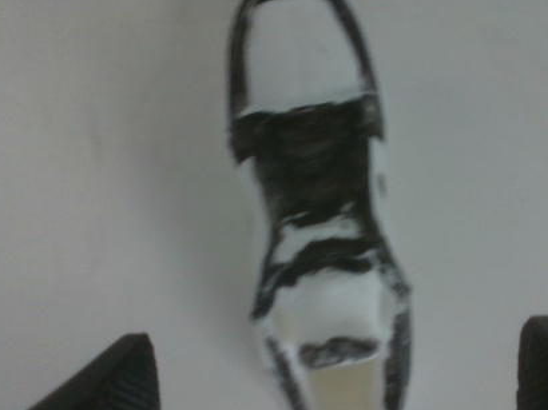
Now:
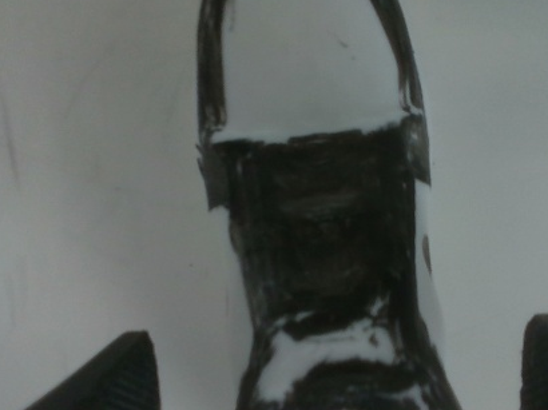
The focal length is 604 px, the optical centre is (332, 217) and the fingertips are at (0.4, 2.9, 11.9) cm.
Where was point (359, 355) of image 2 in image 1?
[335, 235]
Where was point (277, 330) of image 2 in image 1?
[284, 224]
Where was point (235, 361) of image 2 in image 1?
[258, 255]
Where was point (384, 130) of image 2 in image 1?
[349, 101]
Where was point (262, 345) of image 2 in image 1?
[275, 235]
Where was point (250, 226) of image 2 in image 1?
[267, 163]
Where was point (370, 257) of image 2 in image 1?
[342, 179]
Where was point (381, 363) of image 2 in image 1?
[349, 239]
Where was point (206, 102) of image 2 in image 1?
[234, 93]
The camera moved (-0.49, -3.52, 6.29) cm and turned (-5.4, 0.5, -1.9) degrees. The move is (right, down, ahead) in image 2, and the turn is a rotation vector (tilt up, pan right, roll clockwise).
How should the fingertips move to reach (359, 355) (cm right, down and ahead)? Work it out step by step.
In image 1: (335, 235)
Lens distortion: small
With the camera's turn undone = (335, 235) rotated by (5.4, -0.5, 1.9) degrees = (330, 178)
Disparity in y = 178 - 355 = -177 px
Pixels from centre = 178 - 217 = -39 px
Depth = (focal length * move down - pixels from centre * move ahead) / disparity = (604 * (-3.52) - (-39) * 6.29) / (-177) = (-2126.08 - (-245.31)) / (-177) = -1880.77 / (-177) = 10.6 cm
Right of the camera = (x - centre x) * depth / focal length = (359 - 332) * 10.6 / 604 = 0.5 cm
Down from the camera = (y - centre y) * depth / focal length = (355 - 217) * 10.6 / 604 = 2.4 cm
From the fingertips = (right, down, depth) - fingertips = (0.5, 2.4, 10.6) - (0.4, 2.9, 11.9) = (0.1, -0.5, -1.3) cm
Between the fingers? yes
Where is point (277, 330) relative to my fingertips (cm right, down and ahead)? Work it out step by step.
In image 1: (284, 224)
Lens distortion: small
With the camera's turn undone = (284, 224) rotated by (5.4, -0.5, 1.9) degrees = (279, 165)
Disparity in y = 165 - 330 = -165 px
Pixels from centre = 165 - 217 = -52 px
Depth = (focal length * move down - pixels from centre * move ahead) / disparity = (604 * (-3.52) - (-52) * 6.29) / (-165) = (-2126.08 - (-327.08)) / (-165) = -1799 / (-165) = 10.9 cm
Right of the camera = (x - centre x) * depth / focal length = (277 - 332) * 10.9 / 604 = -1.0 cm
Down from the camera = (y - centre y) * depth / focal length = (330 - 217) * 10.9 / 604 = 2.0 cm
From the fingertips = (right, down, depth) - fingertips = (-1.0, 2.0, 10.9) - (0.4, 2.9, 11.9) = (-1.4, -0.9, -1.0) cm
Between the fingers? maybe
